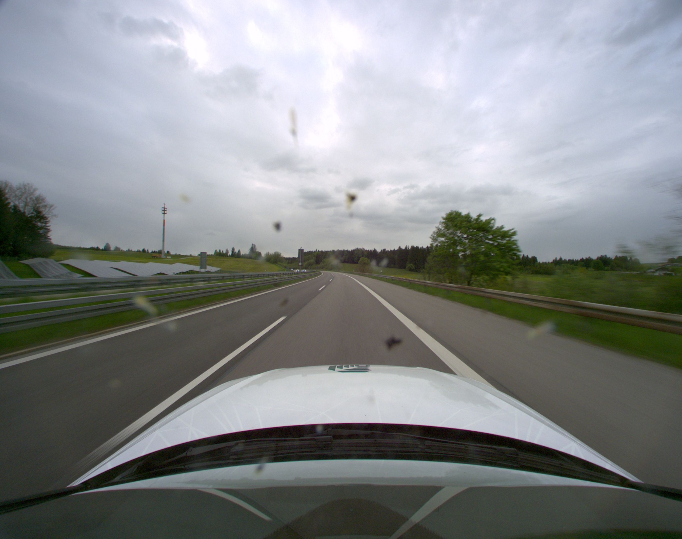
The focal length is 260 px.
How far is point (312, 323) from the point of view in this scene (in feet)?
23.9

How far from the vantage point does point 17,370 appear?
13.7 feet

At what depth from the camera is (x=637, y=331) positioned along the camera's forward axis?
495cm

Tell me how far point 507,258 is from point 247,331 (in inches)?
977

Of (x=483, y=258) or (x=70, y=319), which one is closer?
(x=70, y=319)

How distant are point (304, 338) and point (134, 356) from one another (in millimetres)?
3148

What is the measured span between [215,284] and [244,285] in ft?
5.83

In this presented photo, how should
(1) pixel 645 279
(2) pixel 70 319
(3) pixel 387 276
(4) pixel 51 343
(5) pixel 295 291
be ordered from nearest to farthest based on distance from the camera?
(4) pixel 51 343 < (2) pixel 70 319 < (1) pixel 645 279 < (5) pixel 295 291 < (3) pixel 387 276

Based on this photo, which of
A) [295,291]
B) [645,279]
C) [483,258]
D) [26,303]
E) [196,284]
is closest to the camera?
[26,303]

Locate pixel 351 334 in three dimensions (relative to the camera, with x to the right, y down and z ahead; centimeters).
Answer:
(15, 154, 601)

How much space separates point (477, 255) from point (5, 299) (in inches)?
1024

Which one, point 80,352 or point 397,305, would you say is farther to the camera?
point 397,305

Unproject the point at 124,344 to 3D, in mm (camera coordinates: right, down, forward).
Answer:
(-4875, 1657, 5630)

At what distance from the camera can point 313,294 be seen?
16.0 m

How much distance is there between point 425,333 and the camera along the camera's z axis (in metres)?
5.92

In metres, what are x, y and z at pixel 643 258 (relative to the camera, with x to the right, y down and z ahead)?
(11.15, -0.34, 9.57)

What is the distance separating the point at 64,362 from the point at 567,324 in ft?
33.8

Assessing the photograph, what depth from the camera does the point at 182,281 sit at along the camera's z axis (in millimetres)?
15029

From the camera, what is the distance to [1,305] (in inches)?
252

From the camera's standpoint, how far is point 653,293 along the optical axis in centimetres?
841

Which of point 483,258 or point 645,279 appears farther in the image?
point 483,258

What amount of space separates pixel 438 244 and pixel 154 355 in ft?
91.6

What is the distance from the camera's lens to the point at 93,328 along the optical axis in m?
6.53
